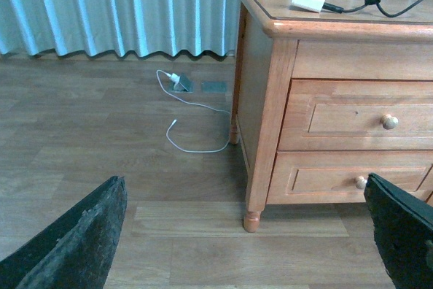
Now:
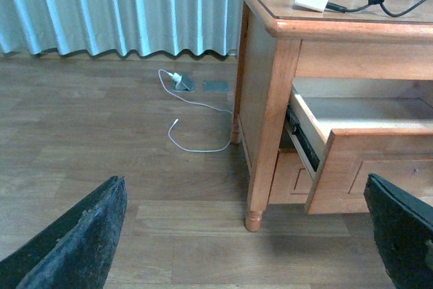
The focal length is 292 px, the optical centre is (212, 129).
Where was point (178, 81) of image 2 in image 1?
[176, 81]
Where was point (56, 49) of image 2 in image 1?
[54, 50]
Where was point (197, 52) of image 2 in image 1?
[195, 53]
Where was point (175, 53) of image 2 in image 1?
[173, 54]
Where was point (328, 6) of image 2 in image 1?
[325, 7]
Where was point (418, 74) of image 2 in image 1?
[415, 74]
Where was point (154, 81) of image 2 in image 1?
[153, 81]
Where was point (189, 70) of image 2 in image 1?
[188, 70]
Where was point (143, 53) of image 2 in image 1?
[142, 54]
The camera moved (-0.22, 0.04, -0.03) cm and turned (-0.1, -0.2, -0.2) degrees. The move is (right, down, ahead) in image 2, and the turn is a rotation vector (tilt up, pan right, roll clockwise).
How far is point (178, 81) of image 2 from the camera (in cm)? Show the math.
In image 1: (176, 81)
Lens distortion: small
Corrected for the turn = (176, 81) rotated by (0.1, 0.2, 0.2) degrees = (177, 80)
Disparity in x = 177 − 178 = -1 px, too small to triangulate
Depth ≈ 133.3 cm
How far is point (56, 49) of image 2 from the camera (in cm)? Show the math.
In image 1: (54, 50)
Lens distortion: small
Corrected for the turn = (54, 50) rotated by (0.1, 0.2, 0.2) degrees = (56, 49)
Disparity in x = 56 − 56 = 0 px, too small to triangulate
Depth ≈ 160.8 cm
